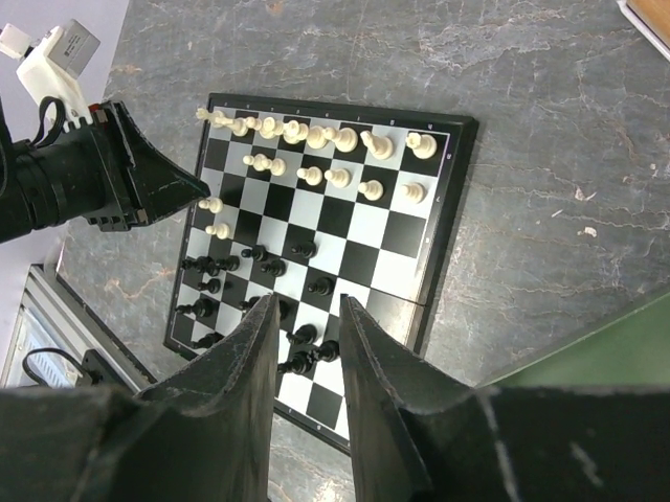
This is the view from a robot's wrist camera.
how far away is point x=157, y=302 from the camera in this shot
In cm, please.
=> 53.4
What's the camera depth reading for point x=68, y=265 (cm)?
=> 64.4
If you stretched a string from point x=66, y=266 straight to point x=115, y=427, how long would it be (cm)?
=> 72.5
